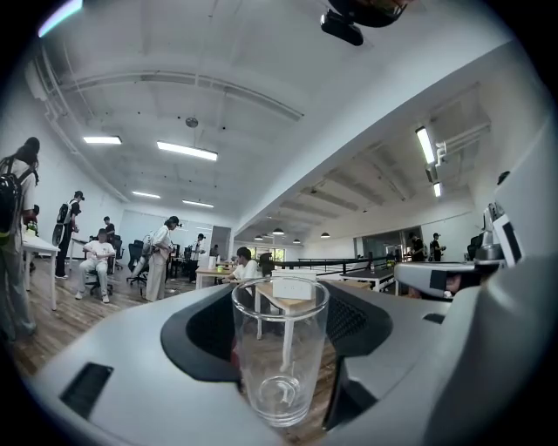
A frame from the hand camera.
[request] Which of these two is further from the camera: point (336, 172), point (379, 213)? Tell me briefly.
[reply] Between point (336, 172) and point (379, 213), the one lying at greater depth is point (379, 213).
[request] For this photo, is point (188, 136) or point (364, 181) closer to the camera? Tell me briefly.
[reply] Of point (188, 136) and point (364, 181), the camera is closer to point (188, 136).
[request] depth from camera for point (174, 262)
Report lengths in m. Tell me briefly.
[reply] Point (174, 262) sits 4.42 metres from the camera.
